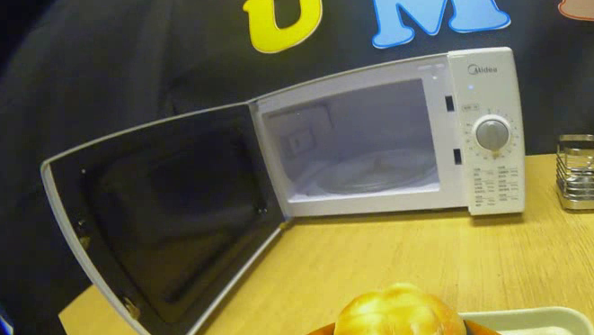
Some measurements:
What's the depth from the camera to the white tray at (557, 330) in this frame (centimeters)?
The white tray at (557, 330) sits 11.6 centimeters from the camera.
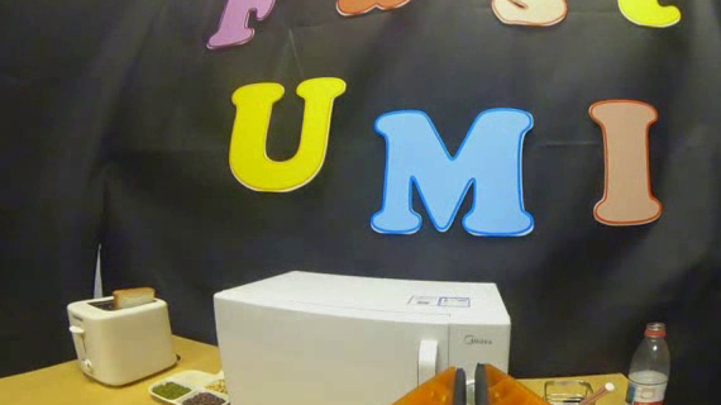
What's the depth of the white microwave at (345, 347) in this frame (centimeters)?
The white microwave at (345, 347) sits 48.6 centimeters from the camera.
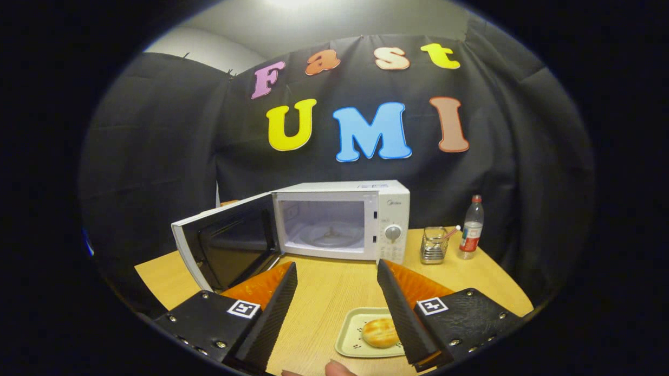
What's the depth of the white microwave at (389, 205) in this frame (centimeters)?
The white microwave at (389, 205) sits 39.5 centimeters from the camera.
